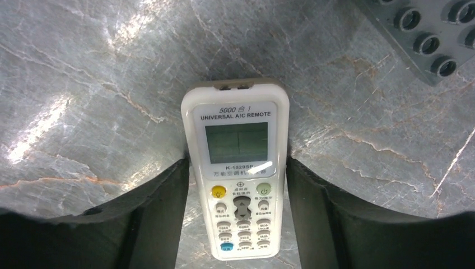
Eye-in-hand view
In a straight line, how far is the white handset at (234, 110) from the fingertips? Use inches. Digits only.
Answer:
2.0
